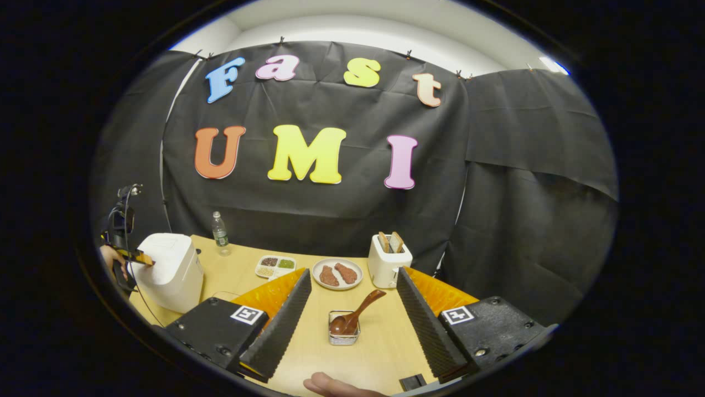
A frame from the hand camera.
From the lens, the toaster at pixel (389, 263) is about 0.566 meters away.
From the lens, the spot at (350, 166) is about 0.865 meters away.
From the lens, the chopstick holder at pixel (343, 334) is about 0.318 meters away.
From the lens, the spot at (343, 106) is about 0.812 meters away.
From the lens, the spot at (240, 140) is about 0.721 meters away.
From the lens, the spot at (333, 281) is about 0.604 meters away.
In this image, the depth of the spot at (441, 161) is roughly 0.926 meters.
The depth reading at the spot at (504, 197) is 0.656 meters.
